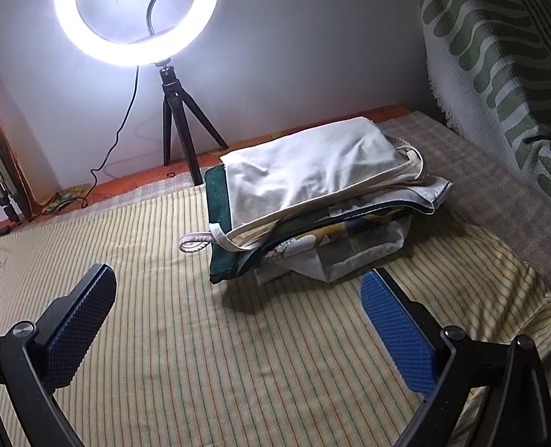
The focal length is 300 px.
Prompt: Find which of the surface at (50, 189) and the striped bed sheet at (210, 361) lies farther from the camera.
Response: The surface at (50, 189).

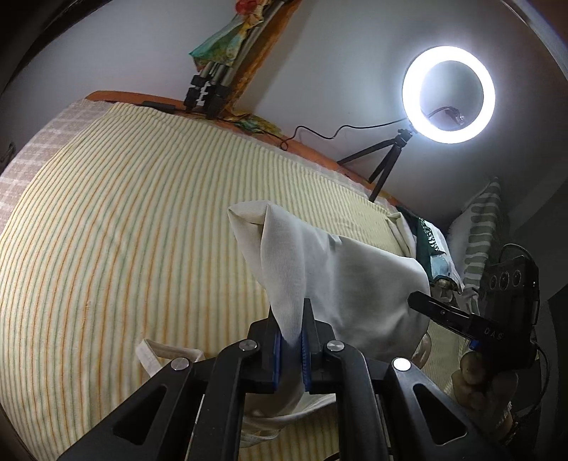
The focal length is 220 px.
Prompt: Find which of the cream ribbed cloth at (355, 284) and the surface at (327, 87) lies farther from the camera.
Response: The surface at (327, 87).

